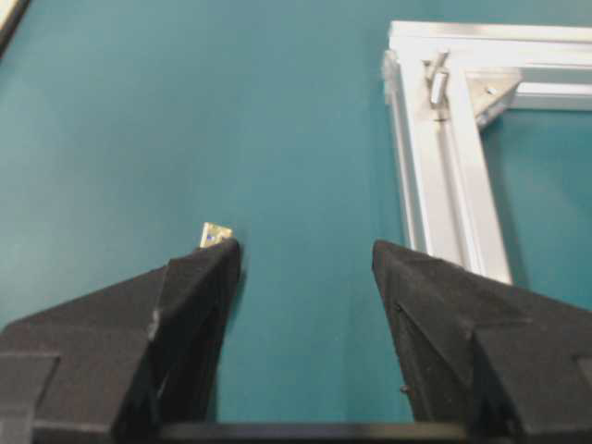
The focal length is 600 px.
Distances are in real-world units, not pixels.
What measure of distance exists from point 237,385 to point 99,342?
5.50 inches

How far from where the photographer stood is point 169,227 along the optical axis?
0.25m

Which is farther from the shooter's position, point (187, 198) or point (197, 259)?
point (187, 198)

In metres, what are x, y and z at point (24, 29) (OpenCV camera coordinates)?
(-0.141, -0.106, 0.316)

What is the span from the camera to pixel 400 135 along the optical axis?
0.27 meters

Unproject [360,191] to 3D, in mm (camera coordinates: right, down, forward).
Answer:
(30, -17, 263)

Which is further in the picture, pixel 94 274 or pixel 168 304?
pixel 94 274

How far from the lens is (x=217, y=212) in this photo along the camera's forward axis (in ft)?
0.83

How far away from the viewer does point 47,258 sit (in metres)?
0.23

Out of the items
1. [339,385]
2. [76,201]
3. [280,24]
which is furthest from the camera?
[280,24]

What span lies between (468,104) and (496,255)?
7.5 centimetres

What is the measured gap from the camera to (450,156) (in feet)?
0.82

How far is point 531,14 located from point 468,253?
0.627ft

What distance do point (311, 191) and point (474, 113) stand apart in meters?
0.08

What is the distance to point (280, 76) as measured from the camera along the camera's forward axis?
0.996ft

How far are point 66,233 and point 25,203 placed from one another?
0.081 feet

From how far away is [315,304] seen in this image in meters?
0.23

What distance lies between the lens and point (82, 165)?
0.26 metres

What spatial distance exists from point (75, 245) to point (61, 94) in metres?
0.09

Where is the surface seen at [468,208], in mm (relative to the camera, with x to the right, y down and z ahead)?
(68, -8, 232)

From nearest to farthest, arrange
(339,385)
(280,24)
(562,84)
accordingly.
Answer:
(339,385)
(562,84)
(280,24)

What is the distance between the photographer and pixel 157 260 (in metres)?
0.24

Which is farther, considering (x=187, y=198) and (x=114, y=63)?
(x=114, y=63)
